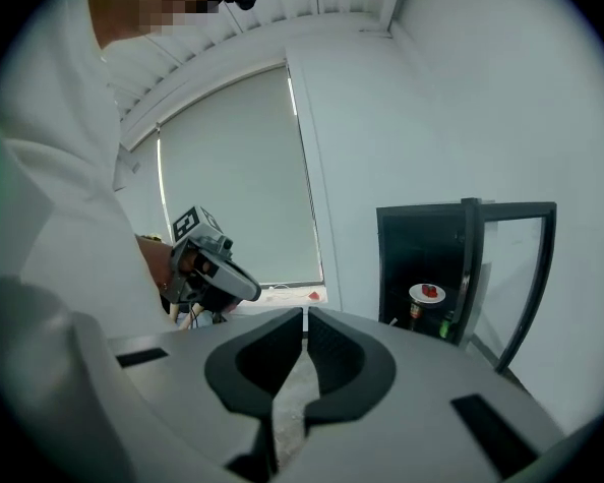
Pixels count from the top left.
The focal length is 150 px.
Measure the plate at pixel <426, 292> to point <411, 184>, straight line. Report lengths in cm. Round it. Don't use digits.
seventy-one centimetres
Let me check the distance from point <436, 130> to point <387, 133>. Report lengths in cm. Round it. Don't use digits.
thirty-nine centimetres
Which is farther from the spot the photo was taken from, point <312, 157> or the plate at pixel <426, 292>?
point <312, 157>
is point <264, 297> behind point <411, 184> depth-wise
yes
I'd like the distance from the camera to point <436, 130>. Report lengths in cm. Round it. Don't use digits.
seventy centimetres
